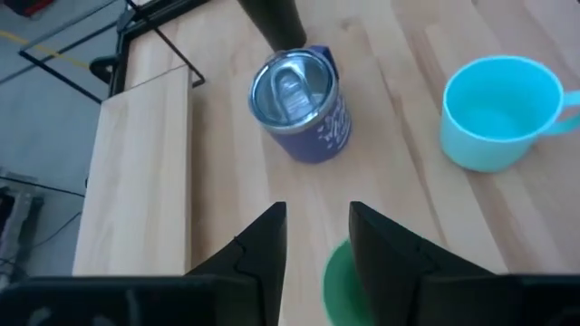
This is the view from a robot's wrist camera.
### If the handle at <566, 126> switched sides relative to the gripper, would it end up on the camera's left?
yes

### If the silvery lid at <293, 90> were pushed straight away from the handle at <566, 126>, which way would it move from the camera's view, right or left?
left

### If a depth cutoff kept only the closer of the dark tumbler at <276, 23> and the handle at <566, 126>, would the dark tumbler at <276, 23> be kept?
no

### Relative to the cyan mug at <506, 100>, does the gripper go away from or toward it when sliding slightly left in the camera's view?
away from

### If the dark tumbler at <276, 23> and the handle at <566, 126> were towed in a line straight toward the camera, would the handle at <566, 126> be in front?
yes

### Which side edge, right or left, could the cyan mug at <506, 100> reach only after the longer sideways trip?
left

